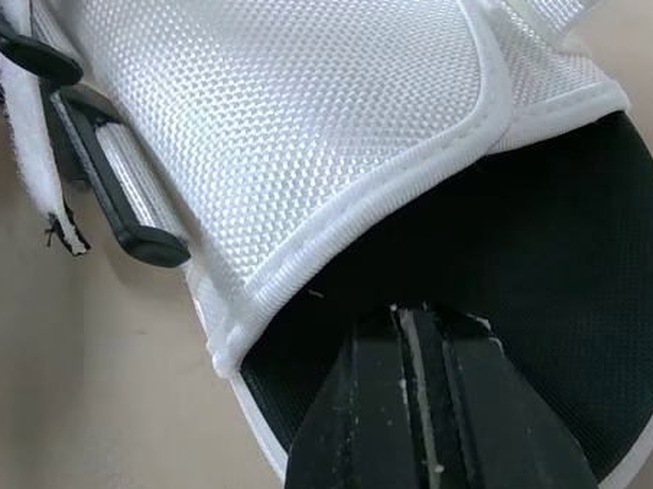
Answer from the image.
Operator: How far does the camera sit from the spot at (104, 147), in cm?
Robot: 10.5 cm
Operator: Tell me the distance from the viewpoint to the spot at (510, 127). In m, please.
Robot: 0.102 m
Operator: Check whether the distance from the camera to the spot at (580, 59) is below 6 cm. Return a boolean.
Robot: false
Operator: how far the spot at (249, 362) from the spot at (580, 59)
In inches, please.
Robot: 3.7 in
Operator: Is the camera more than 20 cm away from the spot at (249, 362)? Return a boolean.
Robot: false
